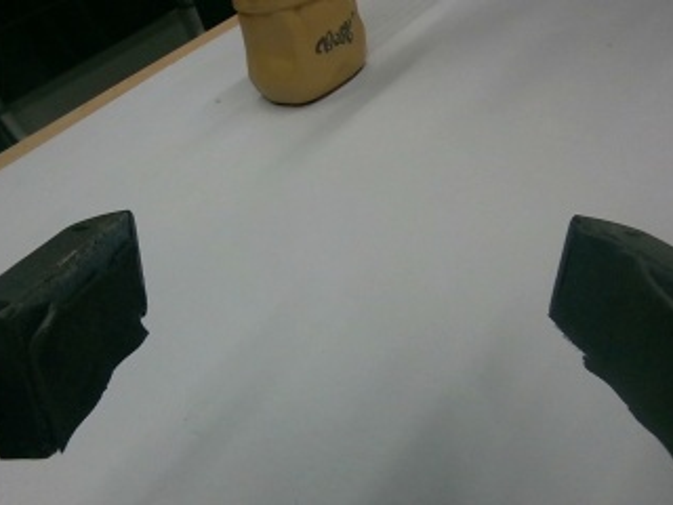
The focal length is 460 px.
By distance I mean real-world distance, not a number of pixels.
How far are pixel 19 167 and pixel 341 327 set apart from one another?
317 mm

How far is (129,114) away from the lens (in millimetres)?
366

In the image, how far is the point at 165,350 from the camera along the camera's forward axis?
18.0cm

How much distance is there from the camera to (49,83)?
1427mm

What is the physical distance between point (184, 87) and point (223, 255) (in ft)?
0.76

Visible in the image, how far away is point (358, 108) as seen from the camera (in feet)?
0.94

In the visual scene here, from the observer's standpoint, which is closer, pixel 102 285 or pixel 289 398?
pixel 102 285

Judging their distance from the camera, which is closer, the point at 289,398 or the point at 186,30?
the point at 289,398

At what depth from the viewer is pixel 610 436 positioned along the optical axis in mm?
126

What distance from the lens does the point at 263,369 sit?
16.5 cm

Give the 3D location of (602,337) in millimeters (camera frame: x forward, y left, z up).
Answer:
(83, -47, -15)

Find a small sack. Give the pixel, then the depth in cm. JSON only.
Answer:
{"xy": [299, 51], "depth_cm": 27.7}

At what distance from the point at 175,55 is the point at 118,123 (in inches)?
5.44

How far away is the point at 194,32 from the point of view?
1.69m

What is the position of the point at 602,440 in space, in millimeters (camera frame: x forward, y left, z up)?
(125, -71, -51)

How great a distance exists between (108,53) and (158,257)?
164.2 cm

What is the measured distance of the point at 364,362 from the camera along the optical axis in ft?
0.52

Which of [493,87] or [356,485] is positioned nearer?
[356,485]
